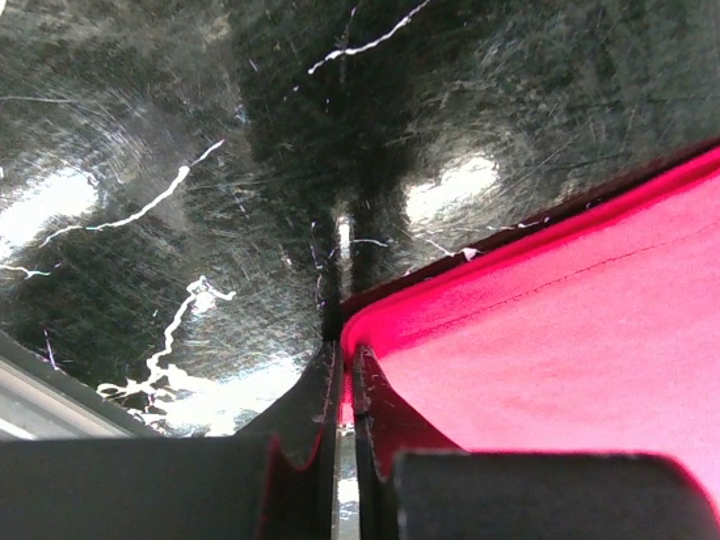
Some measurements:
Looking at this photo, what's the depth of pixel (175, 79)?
9.4 centimeters.

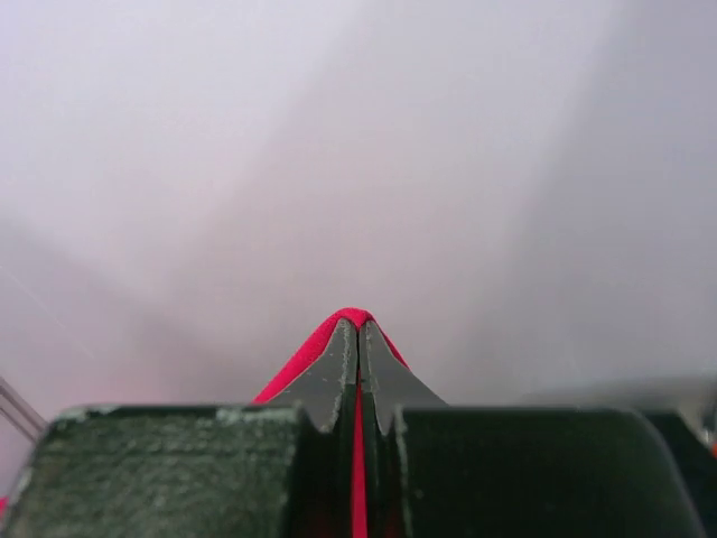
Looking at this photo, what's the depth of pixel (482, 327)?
62.0 centimeters.

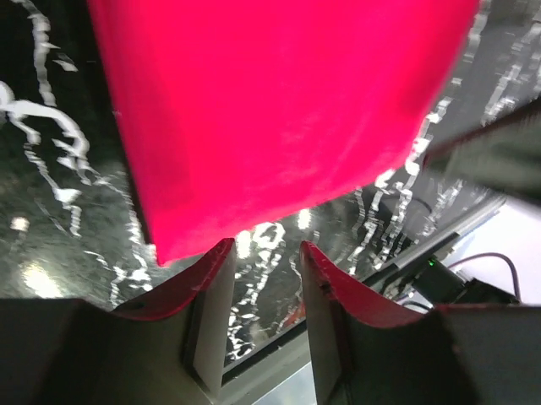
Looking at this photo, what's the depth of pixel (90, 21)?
10.8 centimeters.

